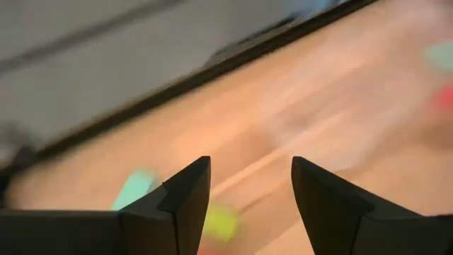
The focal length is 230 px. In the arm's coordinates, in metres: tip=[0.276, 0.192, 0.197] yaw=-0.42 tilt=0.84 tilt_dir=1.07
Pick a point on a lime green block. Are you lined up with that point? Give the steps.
Lime green block: at (222, 219)
Where the gripper would land if lowered vertically: (223, 220)
Error right in the picture ≈ -0.001 m
Error up in the picture ≈ 0.001 m
Picture right, in the arm's axes = (cos(yaw), sin(yaw)) = (cos(-0.42), sin(-0.42)) = (0.913, -0.408)
Picture up, in the arm's axes = (-sin(yaw), cos(yaw)) = (0.408, 0.913)
Move = error right × picture right + error up × picture up = -0.001 × (0.913, -0.408) + 0.001 × (0.408, 0.913) = (-0.001, 0.001) m
New position = tip + move = (0.276, 0.192) + (-0.001, 0.001) = (0.275, 0.193) m
Length of the move = √((-0.001)² + 0.001²) = 0.001 m
Lined up (within 0.02 m)? 0.001 < 0.02, so yes
